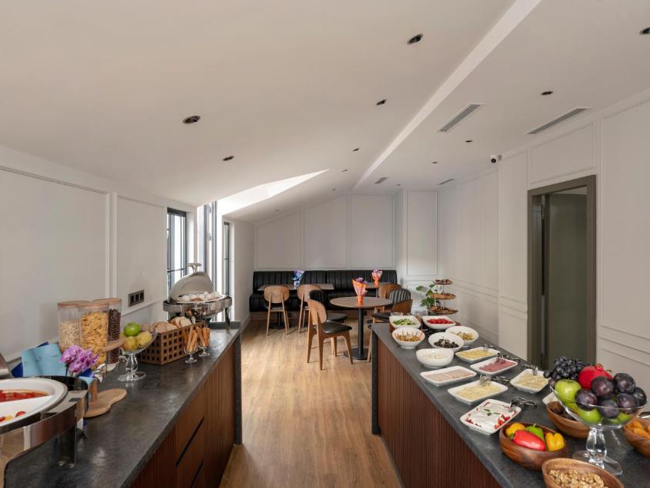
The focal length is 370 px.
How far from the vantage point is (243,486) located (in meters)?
2.65

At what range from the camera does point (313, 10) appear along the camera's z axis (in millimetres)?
1609

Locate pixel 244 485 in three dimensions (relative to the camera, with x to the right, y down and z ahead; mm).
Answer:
(-577, 1724, 2664)

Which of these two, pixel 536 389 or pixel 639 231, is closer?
pixel 536 389

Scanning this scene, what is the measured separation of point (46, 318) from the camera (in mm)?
2100

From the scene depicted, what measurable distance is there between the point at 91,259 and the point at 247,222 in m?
5.54

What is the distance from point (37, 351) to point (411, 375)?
1866mm

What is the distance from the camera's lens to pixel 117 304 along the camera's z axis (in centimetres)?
215

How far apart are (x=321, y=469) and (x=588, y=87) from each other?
353 cm

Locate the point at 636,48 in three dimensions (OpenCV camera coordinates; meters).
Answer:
(1.85, -1.16, 2.15)

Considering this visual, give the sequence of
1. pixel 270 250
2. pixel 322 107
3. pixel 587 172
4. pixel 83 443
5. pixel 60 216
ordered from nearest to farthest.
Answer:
pixel 83 443, pixel 60 216, pixel 322 107, pixel 587 172, pixel 270 250

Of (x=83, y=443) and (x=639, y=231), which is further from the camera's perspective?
(x=639, y=231)

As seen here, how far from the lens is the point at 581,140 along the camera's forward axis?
354 cm

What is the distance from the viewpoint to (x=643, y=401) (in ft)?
3.78

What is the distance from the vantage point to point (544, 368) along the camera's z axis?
438cm

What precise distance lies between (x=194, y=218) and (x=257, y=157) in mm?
1713

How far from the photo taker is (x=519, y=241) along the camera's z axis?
15.1 ft

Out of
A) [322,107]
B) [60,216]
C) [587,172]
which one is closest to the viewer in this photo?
[60,216]

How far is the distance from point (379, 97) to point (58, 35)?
221 centimetres

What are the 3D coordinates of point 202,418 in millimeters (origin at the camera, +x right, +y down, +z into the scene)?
(-718, 1026, 2196)

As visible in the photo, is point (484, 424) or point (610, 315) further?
point (610, 315)

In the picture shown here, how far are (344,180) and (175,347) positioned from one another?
17.0 ft

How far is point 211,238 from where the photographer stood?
584 centimetres
